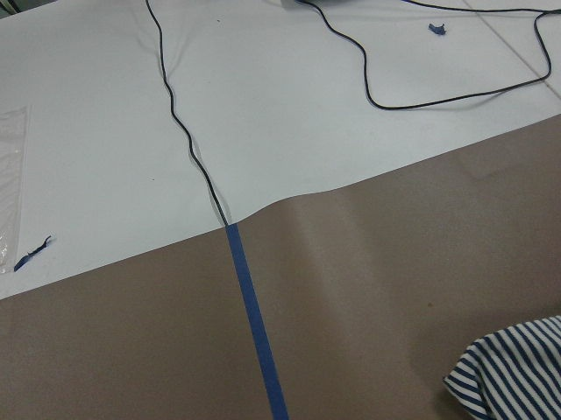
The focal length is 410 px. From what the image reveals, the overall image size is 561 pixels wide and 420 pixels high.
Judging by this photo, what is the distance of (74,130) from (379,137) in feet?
1.423

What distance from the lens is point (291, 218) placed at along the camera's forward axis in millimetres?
334

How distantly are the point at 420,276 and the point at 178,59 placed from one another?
1.706 ft

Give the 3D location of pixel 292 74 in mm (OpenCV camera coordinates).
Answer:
(16, -198, 586)

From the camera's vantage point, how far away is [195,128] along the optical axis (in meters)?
0.559

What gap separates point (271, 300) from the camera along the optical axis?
304mm

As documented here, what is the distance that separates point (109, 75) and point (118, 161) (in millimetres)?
188

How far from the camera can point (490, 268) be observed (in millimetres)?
292

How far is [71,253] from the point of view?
19.01 inches

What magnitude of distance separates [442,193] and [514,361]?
0.433 ft

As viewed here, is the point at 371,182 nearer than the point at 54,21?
Yes

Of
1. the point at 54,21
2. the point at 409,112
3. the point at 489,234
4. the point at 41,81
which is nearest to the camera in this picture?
the point at 489,234

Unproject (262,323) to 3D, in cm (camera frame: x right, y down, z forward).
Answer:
(-1.3, 8.1, 29.6)

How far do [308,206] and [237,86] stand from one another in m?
0.321

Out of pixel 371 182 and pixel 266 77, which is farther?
pixel 266 77

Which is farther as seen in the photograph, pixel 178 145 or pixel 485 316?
pixel 178 145

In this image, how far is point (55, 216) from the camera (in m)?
0.515

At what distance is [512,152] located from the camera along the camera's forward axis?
337 millimetres

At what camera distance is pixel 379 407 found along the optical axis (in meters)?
0.257

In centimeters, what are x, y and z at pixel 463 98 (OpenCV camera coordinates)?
(23.0, -14.4, 51.4)

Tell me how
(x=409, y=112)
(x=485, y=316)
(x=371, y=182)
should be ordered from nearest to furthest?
1. (x=485, y=316)
2. (x=371, y=182)
3. (x=409, y=112)

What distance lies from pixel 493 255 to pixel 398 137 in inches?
9.32

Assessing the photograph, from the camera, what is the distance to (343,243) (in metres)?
0.319
